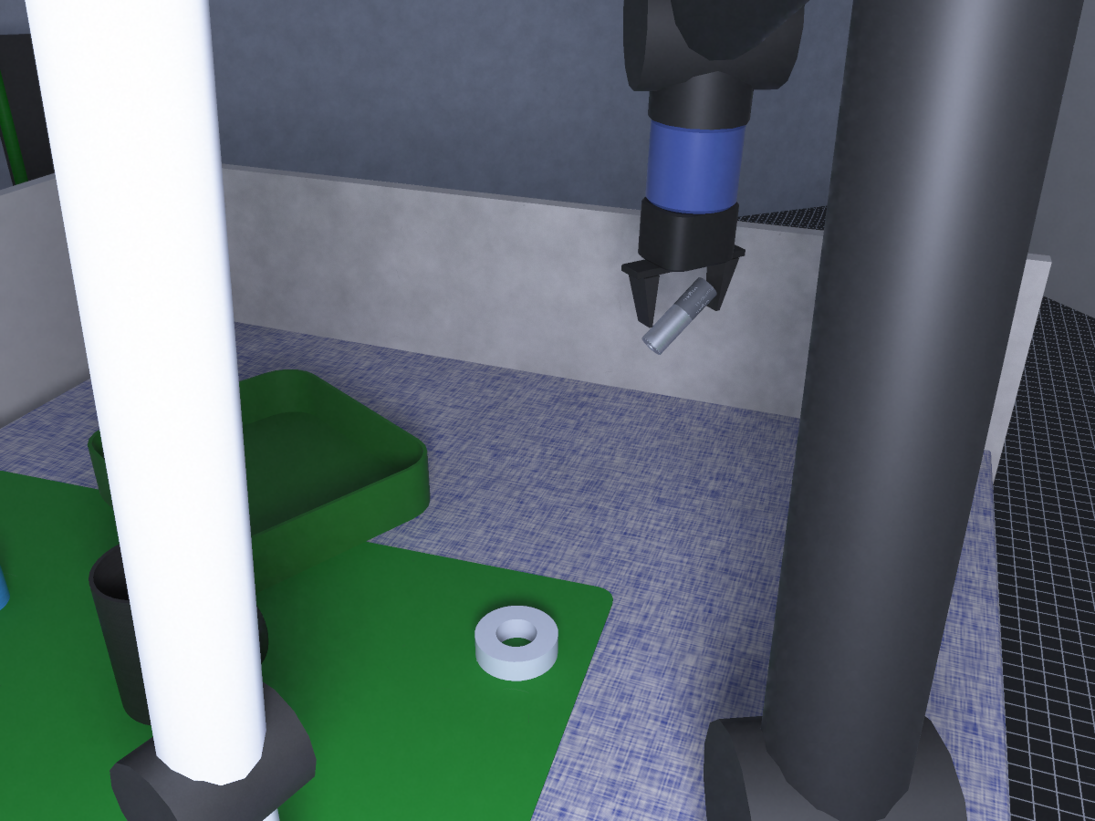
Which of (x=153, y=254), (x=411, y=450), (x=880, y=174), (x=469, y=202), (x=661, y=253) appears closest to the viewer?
(x=153, y=254)

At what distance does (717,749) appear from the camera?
52.1cm

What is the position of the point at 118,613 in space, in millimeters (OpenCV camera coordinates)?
(-287, 136, 648)

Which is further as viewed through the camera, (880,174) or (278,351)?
(278,351)

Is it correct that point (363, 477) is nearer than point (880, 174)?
No

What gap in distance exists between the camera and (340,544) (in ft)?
2.87

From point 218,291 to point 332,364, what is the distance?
0.92 m

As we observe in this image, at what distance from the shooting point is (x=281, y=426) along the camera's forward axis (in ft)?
3.53

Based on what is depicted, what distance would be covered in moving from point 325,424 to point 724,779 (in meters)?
0.69

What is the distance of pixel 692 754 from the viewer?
67.8 cm

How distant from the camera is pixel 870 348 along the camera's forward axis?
0.37 metres

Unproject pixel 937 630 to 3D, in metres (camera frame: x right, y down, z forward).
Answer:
(0.172, 0.097, 0.427)

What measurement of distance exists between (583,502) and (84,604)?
453 millimetres

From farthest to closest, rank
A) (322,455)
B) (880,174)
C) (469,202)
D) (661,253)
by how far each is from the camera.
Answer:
(469,202) → (322,455) → (661,253) → (880,174)

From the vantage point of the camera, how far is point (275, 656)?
0.76m

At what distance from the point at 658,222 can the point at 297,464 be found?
0.48 meters

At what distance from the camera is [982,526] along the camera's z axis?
922 mm

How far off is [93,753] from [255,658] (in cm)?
34.3

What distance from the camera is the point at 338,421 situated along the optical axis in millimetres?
1059

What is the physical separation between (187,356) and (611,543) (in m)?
0.62

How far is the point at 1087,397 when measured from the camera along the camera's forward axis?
247.2 centimetres

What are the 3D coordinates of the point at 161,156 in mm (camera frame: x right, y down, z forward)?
(-113, -74, 283)

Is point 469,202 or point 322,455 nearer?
point 322,455
